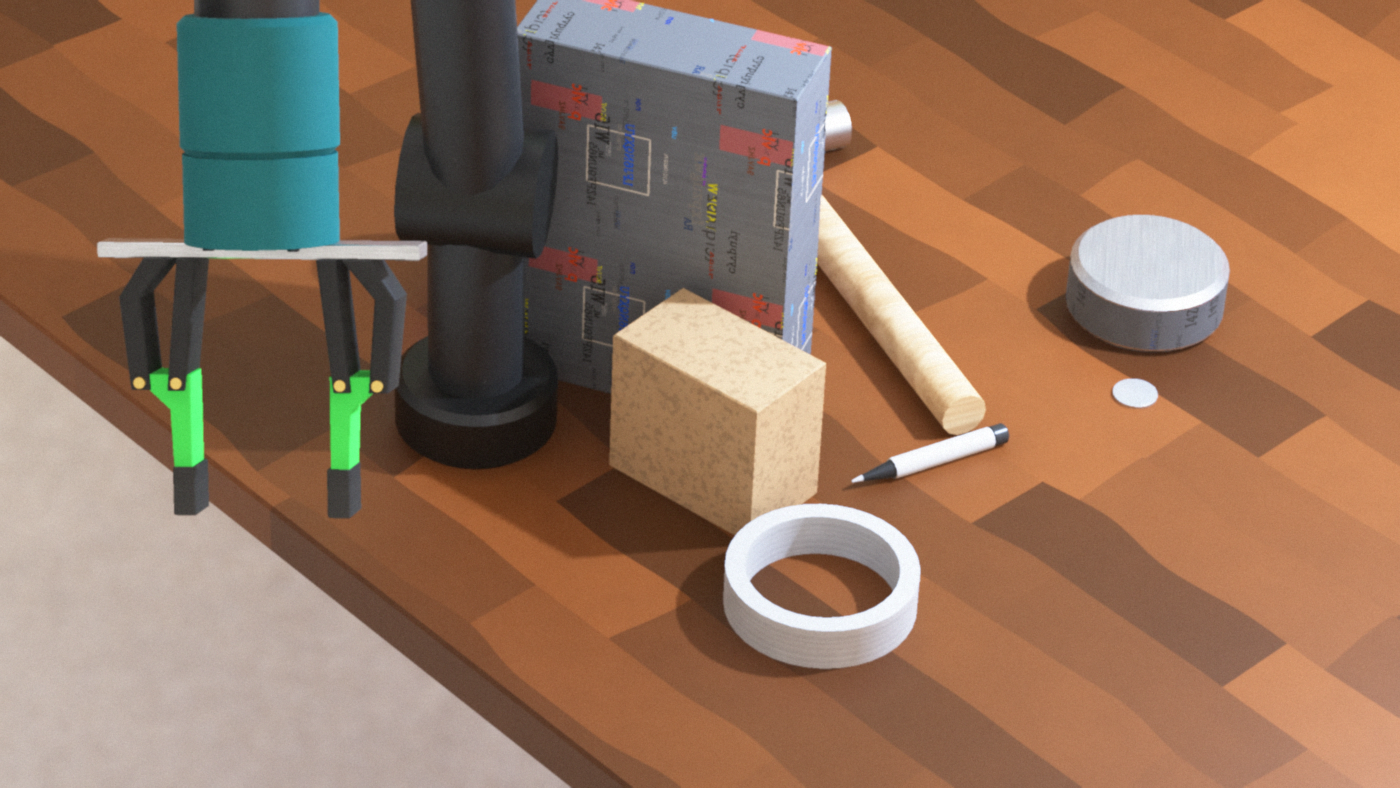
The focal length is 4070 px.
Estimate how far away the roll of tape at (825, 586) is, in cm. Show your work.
Physical span ≈ 9.4 cm
Edge pixels: (724, 578), (917, 594)
Span in the image = √((917 − 724)² + (594 − 578)²) = 194 px
Distance = focal length × physical span ÷ span in the image = 4070 × 9.4 ÷ 194 = 197.2 cm
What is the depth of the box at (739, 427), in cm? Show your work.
Physical span ≈ 11.7 cm
Edge pixels: (613, 360), (818, 469)
Span in the image = √((818 − 613)² + (469 − 360)²) = 232 px
Distance = focal length × physical span ÷ span in the image = 4070 × 11.7 ÷ 232 = 205.3 cm
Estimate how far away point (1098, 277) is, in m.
2.156
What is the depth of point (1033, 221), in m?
2.254
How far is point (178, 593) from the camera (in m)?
3.107
